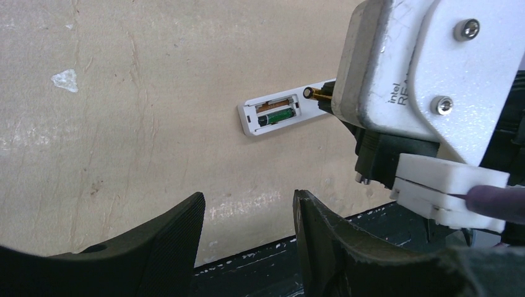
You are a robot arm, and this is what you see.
left or right the loaded battery seen at (276, 117): right
end effector tip to the remote seen at (251, 117) distance: 12 centimeters
